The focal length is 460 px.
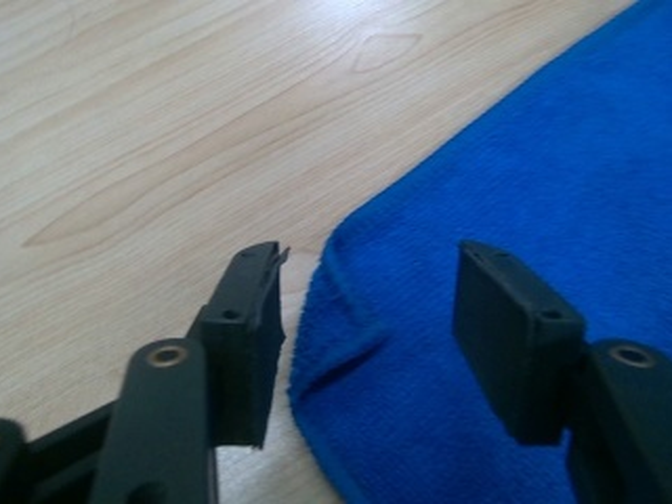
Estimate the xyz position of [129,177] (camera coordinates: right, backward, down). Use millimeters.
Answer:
(-70, -152, -25)

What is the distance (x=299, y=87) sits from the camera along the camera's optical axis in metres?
0.17

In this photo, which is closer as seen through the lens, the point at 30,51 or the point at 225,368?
the point at 225,368

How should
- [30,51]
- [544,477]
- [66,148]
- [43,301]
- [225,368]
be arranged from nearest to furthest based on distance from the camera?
[225,368] < [544,477] < [43,301] < [66,148] < [30,51]

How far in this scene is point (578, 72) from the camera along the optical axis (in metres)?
0.16

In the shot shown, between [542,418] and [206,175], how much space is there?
0.12 m

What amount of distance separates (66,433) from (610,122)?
0.555ft

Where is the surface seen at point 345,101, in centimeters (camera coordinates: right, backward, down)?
(0.3, -16.2, -5.3)

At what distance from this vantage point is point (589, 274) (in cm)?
12.9

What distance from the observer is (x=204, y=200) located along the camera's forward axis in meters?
0.15

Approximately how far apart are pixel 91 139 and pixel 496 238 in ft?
0.46

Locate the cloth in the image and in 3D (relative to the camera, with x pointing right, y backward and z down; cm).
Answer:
(612, 190), at (8.4, -14.1, -1.9)

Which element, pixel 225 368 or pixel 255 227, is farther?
pixel 255 227

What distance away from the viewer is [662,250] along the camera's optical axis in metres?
0.13

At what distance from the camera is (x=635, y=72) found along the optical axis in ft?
0.52

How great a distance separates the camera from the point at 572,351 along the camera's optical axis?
0.07 meters

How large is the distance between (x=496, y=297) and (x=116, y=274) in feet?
0.36

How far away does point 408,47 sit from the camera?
172mm
